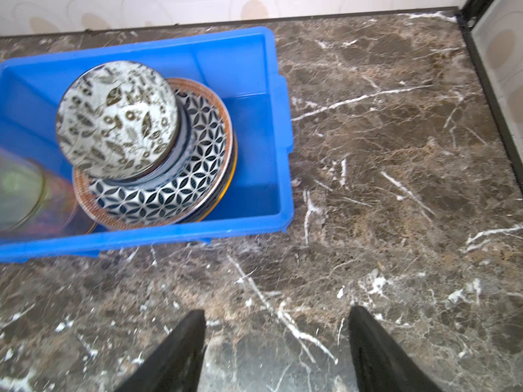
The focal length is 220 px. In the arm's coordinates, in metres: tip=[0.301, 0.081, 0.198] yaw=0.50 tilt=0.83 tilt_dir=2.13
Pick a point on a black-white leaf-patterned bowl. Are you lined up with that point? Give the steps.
Black-white leaf-patterned bowl: at (124, 207)
Where the gripper would land, going straight down: (286, 296)
Offset right in the image ≈ -0.200 m
Offset up in the image ≈ 0.099 m
Image right, in the arm's axes = (cos(yaw), sin(yaw)) = (cos(0.50), sin(0.50)) = (0.878, 0.479)
Image up, in the arm's axes = (-sin(yaw), cos(yaw)) = (-0.479, 0.878)
Move = offset right × image right + offset up × image up = -0.200 × (0.878, 0.479) + 0.099 × (-0.479, 0.878) = (-0.223, -0.009) m
New position = tip + move = (0.301, 0.081) + (-0.223, -0.009) = (0.078, 0.072) m
Length of the move = √((-0.223)² + (-0.009)²) = 0.223 m
Lined up (within 0.02 m)? 0.223 ≥ 0.02, so no
